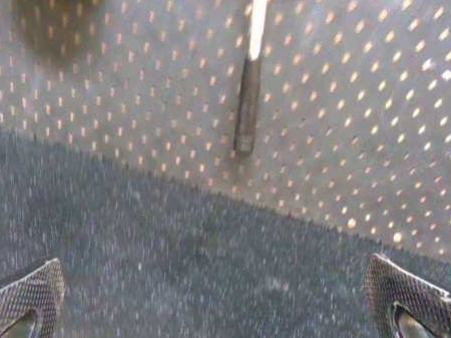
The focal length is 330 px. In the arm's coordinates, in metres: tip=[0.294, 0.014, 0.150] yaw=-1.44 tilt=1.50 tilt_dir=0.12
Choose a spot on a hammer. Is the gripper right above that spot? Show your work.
Hammer: pixel (249, 67)
Going straight down, the gripper lands: below the image
Offset right in the image: about 0.022 m
Offset up in the image: about 0.197 m
Image right, in the arm's axes = (cos(yaw), sin(yaw)) = (cos(-1.44), sin(-1.44)) = (0.130, -0.991)
Image up, in the arm's axes = (-sin(yaw), cos(yaw)) = (0.991, 0.130)
Move = offset right * image right + offset up * image up = 0.022 * (0.130, -0.991) + 0.197 * (0.991, 0.130) = (0.198, 0.004) m
New position = tip + move = (0.294, 0.014) + (0.198, 0.004) = (0.492, 0.018) m
Length of the move = sqrt(0.198^2 + 0.004^2) = 0.198 m
Lined up (within 0.02 m)? 0.198 >= 0.02, so no
